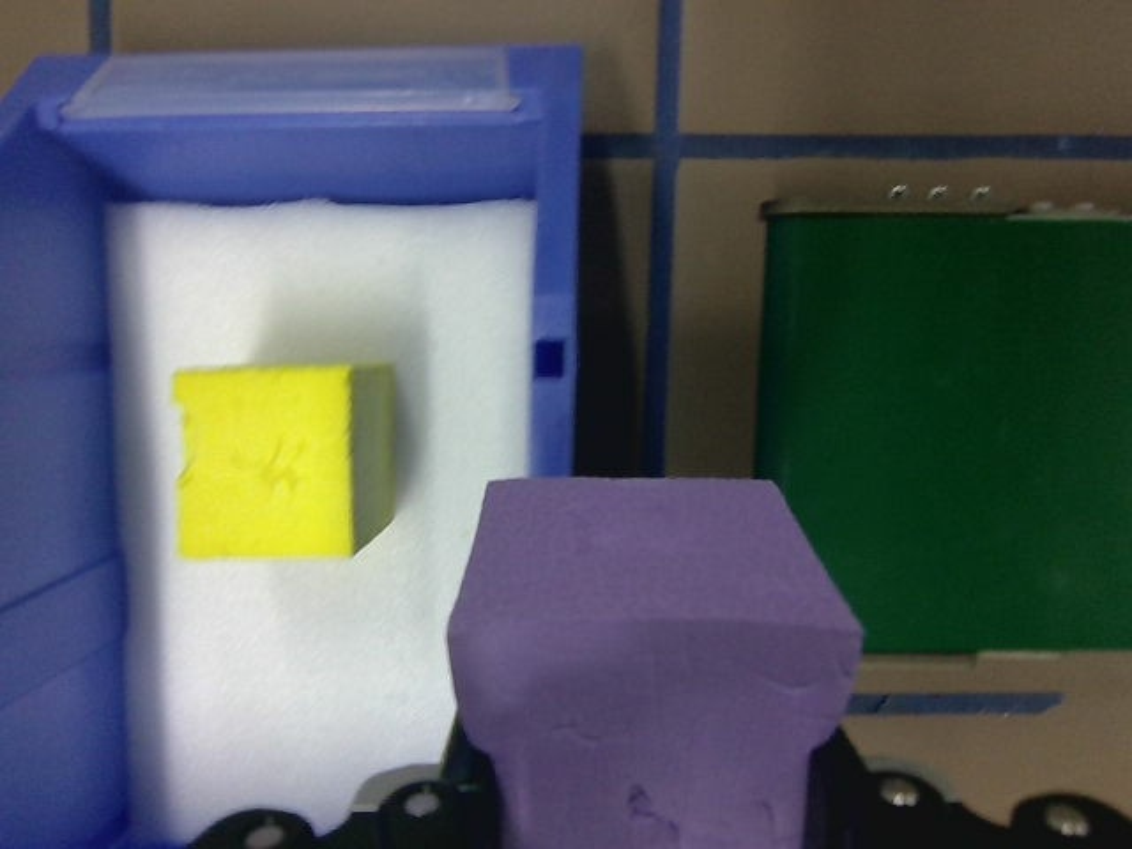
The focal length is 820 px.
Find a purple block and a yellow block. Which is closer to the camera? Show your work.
Purple block: at (655, 637), depth ≈ 11.9 cm
Yellow block: at (289, 443), depth ≈ 26.7 cm
Depths: 11.9 < 26.7
Closer to the camera: purple block
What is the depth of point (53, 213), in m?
0.292
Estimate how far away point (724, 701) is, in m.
0.120
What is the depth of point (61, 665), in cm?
29.8
